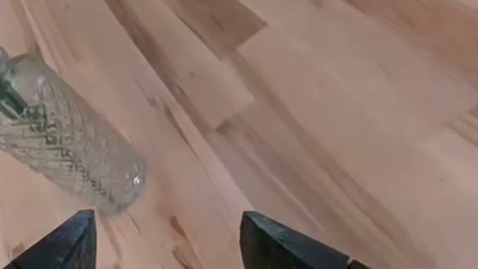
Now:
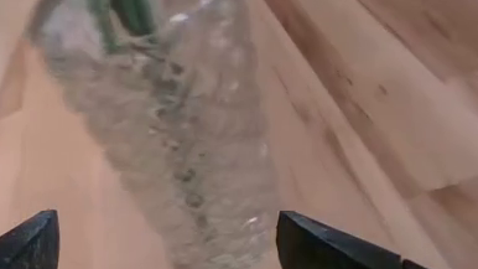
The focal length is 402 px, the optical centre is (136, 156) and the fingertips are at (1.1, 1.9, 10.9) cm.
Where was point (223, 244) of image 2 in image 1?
[112, 192]
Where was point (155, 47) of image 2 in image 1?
[31, 114]
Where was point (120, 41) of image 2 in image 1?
[18, 120]
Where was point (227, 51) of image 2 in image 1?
[66, 105]
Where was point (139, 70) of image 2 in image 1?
[30, 127]
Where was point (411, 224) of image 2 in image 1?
[208, 150]
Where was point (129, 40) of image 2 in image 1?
[19, 115]
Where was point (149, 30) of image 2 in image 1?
[25, 106]
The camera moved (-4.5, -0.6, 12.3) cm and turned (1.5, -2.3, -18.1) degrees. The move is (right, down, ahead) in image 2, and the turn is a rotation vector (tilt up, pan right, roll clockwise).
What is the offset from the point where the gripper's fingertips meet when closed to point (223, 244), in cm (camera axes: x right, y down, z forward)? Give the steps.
Match in image 1: (112, 192)
Lens distortion: small
With the camera's turn undone = (112, 192) rotated by (-1.5, 2.3, 18.1) degrees = (116, 196)
Shift in x = 116 - 223 = -107 px
Pixels from centre = 116 - 136 = -20 px
Depth = (focal length · move right - pixels from centre · move ahead) / shift = (402 · (-4.5) - (-20) · 12.3) / (-107) = (-1809 - (-246)) / (-107) = -1563 / (-107) = 14.6 cm
Right of the camera = (x - centre x) · depth / focal length = (223 - 136) · 14.6 / 402 = 3.2 cm
Down from the camera = (y - centre y) · depth / focal length = (244 - 156) · 14.6 / 402 = 3.2 cm
Offset = (right, down, depth) - fingertips = (3.2, 3.2, 14.6) - (1.1, 1.9, 10.9) = (2.1, 1.3, 3.7) cm
If I closed now, would that point be between the fingertips? no
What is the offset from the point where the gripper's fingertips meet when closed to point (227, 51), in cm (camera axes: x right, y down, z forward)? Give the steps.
Match in image 1: (66, 105)
Lens distortion: small
With the camera's turn undone = (66, 105) rotated by (-1.5, 2.3, 18.1) degrees = (100, 99)
Shift in x = 100 - 227 = -127 px
Pixels from centre = 100 - 136 = -36 px
Depth = (focal length · move right - pixels from centre · move ahead) / shift = (402 · (-4.5) - (-36) · 12.3) / (-127) = (-1809 - (-442.8)) / (-127) = -1366.2 / (-127) = 10.8 cm
Right of the camera = (x - centre x) · depth / focal length = (227 - 136) · 10.8 / 402 = 2.4 cm
Down from the camera = (y - centre y) · depth / focal length = (51 - 156) · 10.8 / 402 = -2.8 cm
Offset = (right, down, depth) - fingertips = (2.4, -2.8, 10.8) - (1.1, 1.9, 10.9) = (1.3, -4.7, -0.1) cm
If I closed now, would that point be between the fingertips? no
